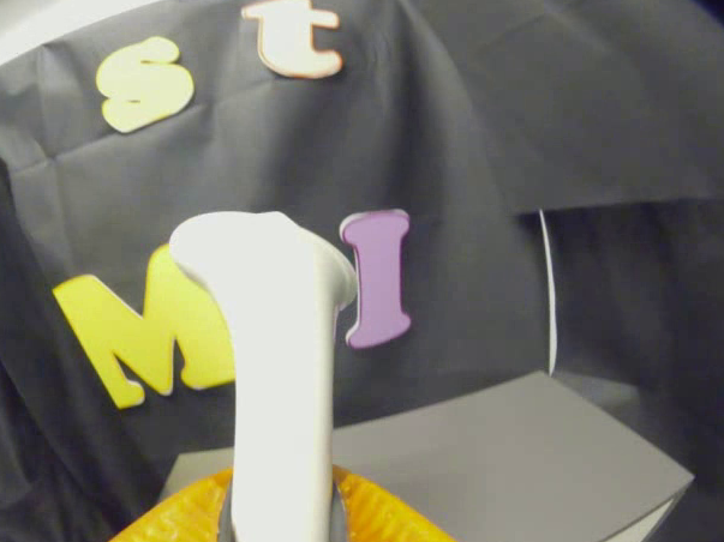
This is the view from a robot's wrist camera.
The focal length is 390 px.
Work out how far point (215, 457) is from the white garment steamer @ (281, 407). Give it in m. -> Around 0.420 m.
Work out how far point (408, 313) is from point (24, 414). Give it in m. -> Around 0.731 m.
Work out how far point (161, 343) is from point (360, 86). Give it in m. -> Around 0.701 m.
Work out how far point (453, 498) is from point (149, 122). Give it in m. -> Around 0.829 m.
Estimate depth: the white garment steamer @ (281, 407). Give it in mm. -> Around 113 mm.
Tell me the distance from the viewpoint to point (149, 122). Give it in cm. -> Around 61.9 cm.
